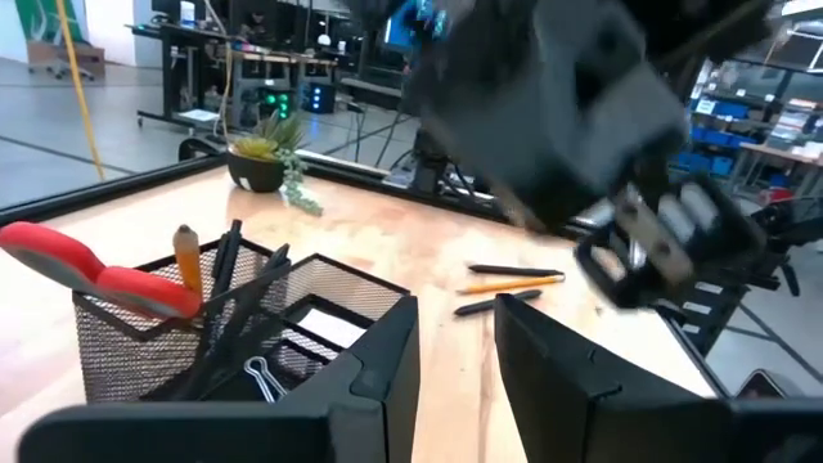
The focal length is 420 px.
Relative to the gripper's fingertips, the paper clip located at <262, 377> is positioned 0.102 m left, 0.110 m down and 0.109 m forward.
